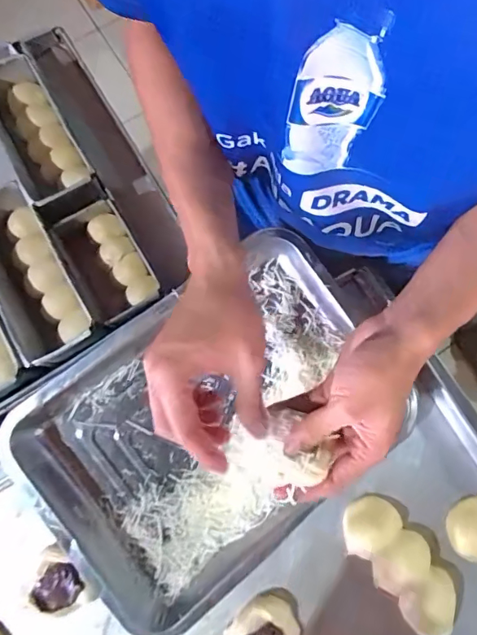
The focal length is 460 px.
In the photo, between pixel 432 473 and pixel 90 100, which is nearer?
pixel 432 473

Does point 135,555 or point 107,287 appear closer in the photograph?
point 135,555

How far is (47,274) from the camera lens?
579mm

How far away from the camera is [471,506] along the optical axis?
0.491 meters

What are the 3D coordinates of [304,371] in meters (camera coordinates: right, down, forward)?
(0.074, 0.051, 0.501)

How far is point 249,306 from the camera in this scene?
331 mm

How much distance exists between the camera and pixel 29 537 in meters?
0.544

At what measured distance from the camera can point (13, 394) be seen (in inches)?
21.83

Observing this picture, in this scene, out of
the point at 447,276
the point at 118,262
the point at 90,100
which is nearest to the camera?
the point at 447,276

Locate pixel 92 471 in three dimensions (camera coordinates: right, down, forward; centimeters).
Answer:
(-14.0, 14.4, 51.7)

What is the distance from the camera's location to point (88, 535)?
501 mm

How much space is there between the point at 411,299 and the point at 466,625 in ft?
1.285

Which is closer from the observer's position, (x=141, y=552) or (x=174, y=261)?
(x=141, y=552)

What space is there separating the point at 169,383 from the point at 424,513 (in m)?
0.339

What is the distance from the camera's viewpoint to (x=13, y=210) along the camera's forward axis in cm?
59.5

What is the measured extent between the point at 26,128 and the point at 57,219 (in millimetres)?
171

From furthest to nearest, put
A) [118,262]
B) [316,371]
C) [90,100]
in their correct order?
1. [90,100]
2. [118,262]
3. [316,371]

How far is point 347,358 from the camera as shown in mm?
349

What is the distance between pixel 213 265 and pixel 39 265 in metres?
0.321

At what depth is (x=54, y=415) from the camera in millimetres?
508

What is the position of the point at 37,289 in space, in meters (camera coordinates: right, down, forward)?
(-0.227, -0.043, 0.572)

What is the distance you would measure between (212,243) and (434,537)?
38.9 centimetres

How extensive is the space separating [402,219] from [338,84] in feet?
0.472
